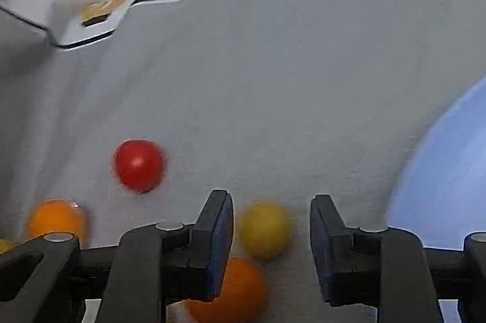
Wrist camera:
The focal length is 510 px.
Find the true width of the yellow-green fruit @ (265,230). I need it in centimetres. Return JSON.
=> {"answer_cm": 2.8}
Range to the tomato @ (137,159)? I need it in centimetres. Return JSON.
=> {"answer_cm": 29.4}
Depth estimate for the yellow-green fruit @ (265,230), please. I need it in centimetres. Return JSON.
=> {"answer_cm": 23.5}
